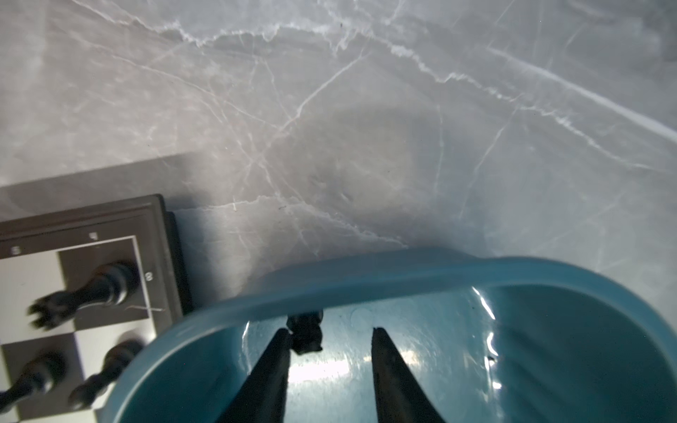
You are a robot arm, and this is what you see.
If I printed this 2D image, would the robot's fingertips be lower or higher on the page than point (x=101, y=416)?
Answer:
In the 2D image, the robot's fingertips appear higher than point (x=101, y=416).
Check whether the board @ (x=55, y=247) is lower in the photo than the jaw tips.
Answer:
No.
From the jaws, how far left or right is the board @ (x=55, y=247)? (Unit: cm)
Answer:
Should be 12.1 cm left.
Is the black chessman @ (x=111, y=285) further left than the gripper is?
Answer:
Yes.
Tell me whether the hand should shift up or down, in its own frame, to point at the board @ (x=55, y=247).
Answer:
Shift up.
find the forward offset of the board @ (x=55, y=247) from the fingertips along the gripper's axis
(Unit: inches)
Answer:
The board @ (x=55, y=247): 1.0 in.
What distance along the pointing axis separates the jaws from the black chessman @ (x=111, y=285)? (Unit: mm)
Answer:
13 mm from the fingertips.
